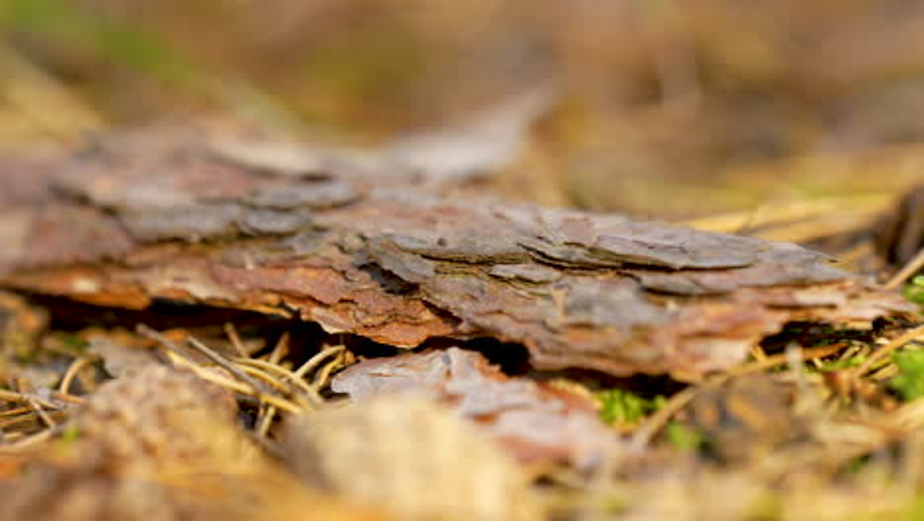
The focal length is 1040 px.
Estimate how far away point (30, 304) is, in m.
0.223
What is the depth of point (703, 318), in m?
0.156
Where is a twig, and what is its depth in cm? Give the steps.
Pixel: (735, 372)
Edges: (632, 435), (842, 342)
Size in the image = sqrt((842 - 632)^2 + (435 - 342)^2) = 230 px
True size ≈ 3.4 cm
Distance = focal length * true size / size in the image = 1040 * 3.4 / 230 = 15.4 cm
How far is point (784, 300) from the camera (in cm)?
15.6
